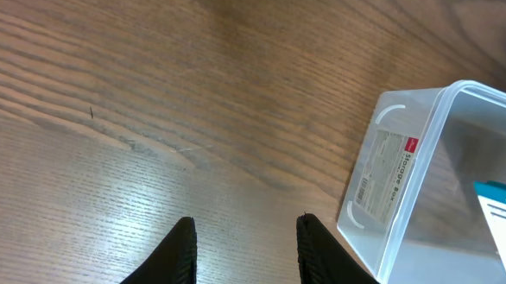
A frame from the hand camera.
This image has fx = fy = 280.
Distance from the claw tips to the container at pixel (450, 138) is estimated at 32.8 cm.
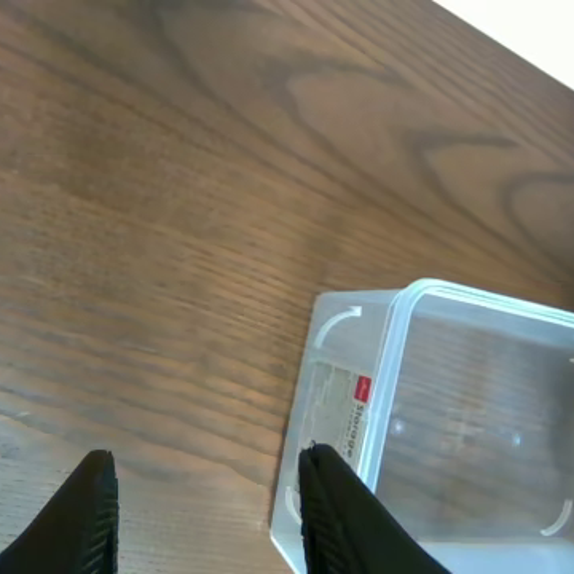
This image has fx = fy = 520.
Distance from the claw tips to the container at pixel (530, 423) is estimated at 40.2 cm.
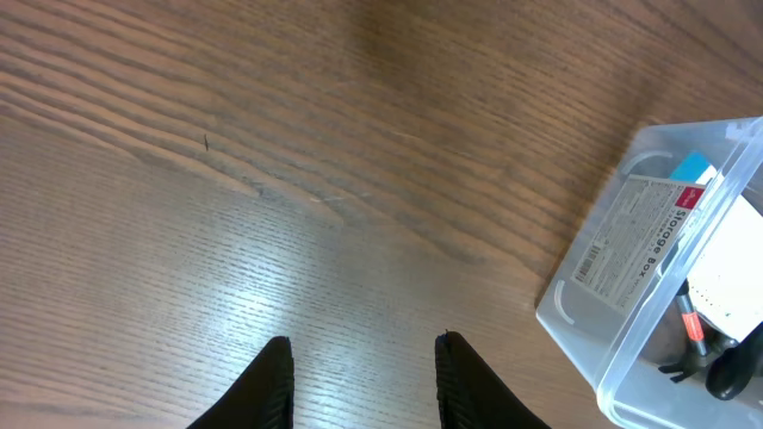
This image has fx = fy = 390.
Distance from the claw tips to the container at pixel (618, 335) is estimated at 17.3 cm.
